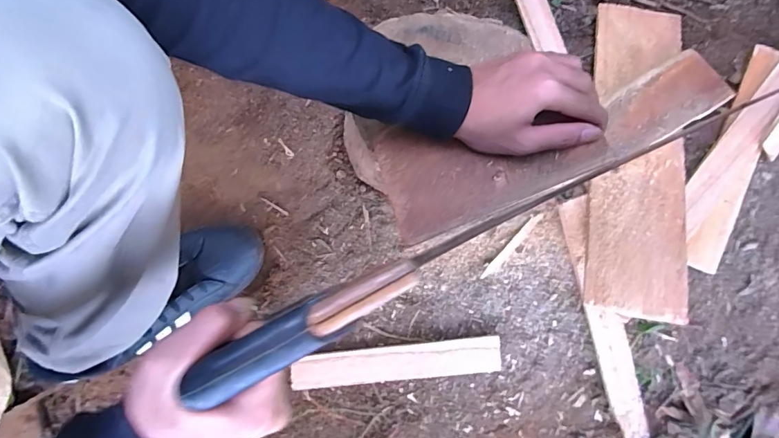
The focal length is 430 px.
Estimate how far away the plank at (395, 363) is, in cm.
51.0
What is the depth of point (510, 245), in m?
0.513
